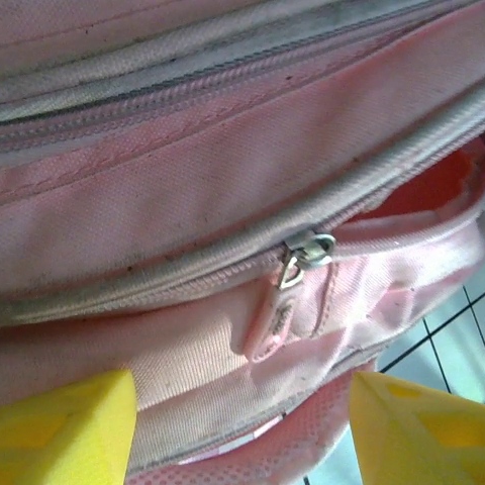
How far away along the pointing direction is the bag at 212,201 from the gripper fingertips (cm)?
1.2 centimeters.
